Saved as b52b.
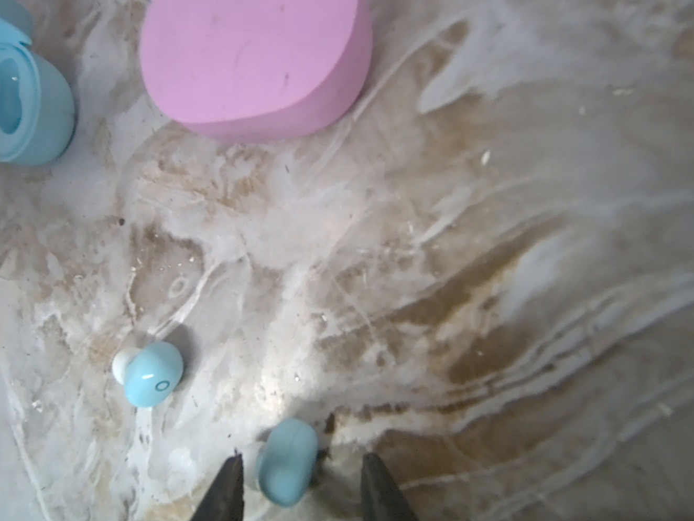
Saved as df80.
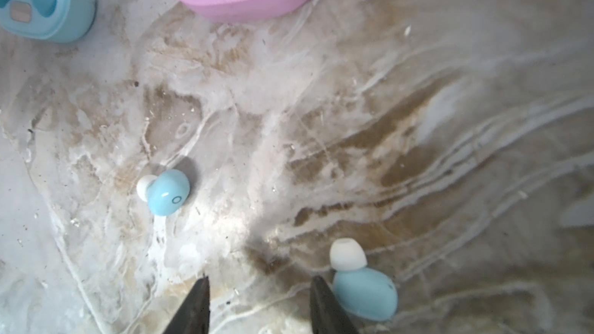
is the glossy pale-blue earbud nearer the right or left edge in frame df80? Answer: left
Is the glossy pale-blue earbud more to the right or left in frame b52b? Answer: left
